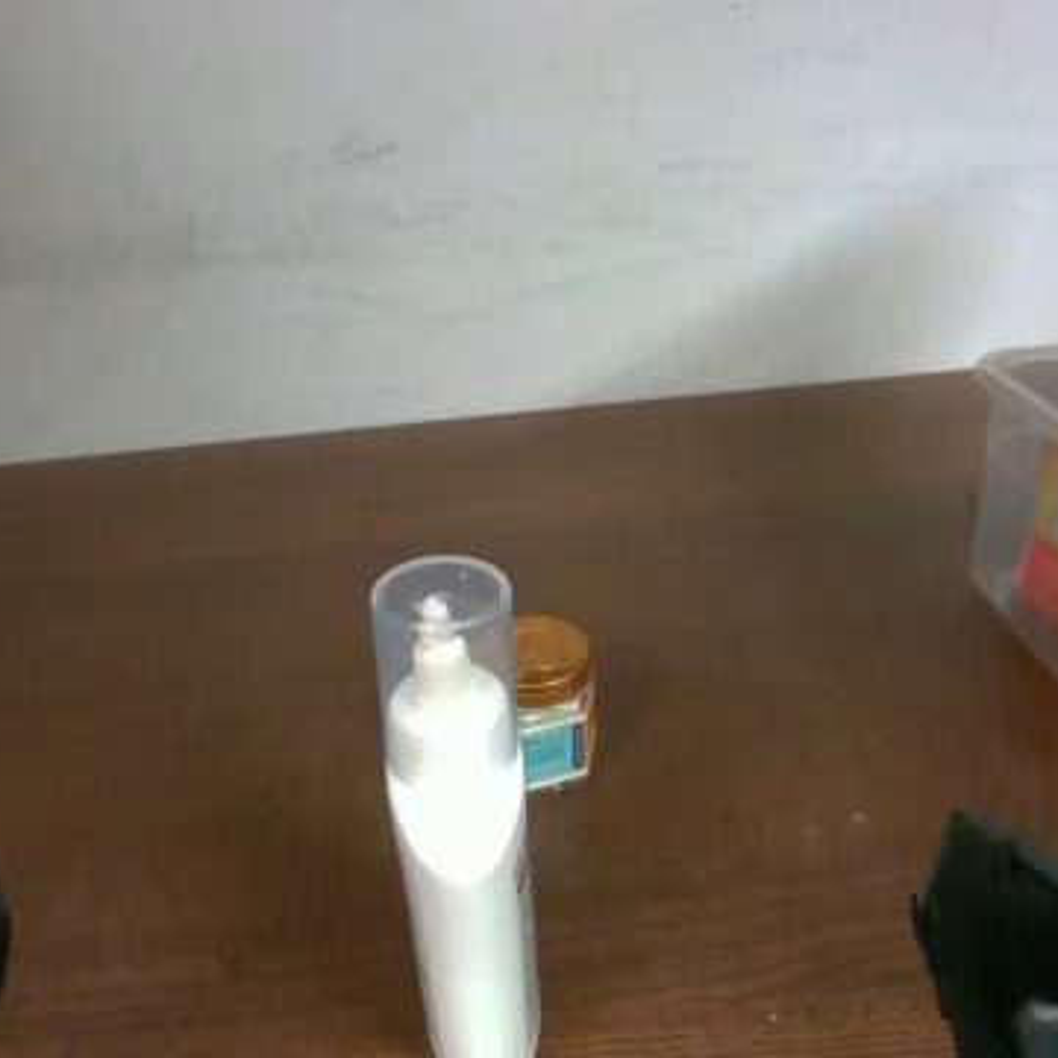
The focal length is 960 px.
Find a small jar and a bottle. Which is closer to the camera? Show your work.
Small jar: at (551, 645), depth ≈ 31.8 cm
Bottle: at (442, 598), depth ≈ 19.2 cm
Compare the depths: 19.2 < 31.8
Answer: bottle
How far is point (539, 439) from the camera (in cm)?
59.2
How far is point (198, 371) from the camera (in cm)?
61.3
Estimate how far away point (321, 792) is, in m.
0.347
